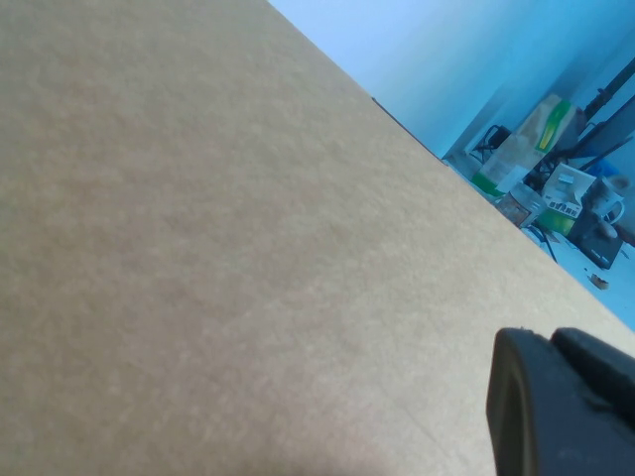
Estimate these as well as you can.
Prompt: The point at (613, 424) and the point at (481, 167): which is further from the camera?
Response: the point at (481, 167)

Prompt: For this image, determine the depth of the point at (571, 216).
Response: ~1149 mm

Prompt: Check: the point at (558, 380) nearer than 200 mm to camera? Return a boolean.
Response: true

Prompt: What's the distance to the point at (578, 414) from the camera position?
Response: ~88 mm

